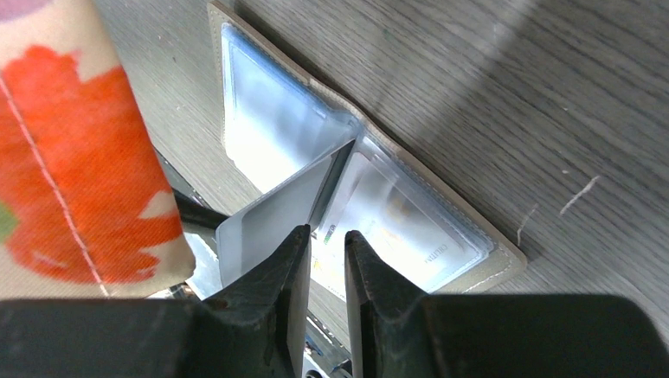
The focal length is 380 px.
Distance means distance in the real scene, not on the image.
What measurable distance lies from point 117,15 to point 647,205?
0.304 meters

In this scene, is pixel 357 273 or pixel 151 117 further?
pixel 151 117

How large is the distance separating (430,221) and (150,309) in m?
0.121

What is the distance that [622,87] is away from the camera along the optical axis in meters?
0.080

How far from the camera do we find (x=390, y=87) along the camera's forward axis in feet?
0.409

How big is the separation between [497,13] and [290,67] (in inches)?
3.01

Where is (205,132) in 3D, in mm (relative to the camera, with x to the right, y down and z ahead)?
(-91, -40, 264)

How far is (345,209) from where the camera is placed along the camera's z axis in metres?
0.183

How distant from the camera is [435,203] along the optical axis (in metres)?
0.136

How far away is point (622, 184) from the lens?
0.091m

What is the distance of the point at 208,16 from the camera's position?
175mm

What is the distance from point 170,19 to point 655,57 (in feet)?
0.699

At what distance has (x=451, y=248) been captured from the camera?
0.471ft

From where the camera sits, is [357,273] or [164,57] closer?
[357,273]

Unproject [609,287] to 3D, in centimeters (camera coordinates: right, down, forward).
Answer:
(8.2, 2.9, 11.0)

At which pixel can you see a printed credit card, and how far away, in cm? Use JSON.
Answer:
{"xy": [409, 229], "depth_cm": 15.6}

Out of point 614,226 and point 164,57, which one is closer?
point 614,226

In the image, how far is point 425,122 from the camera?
4.83 inches
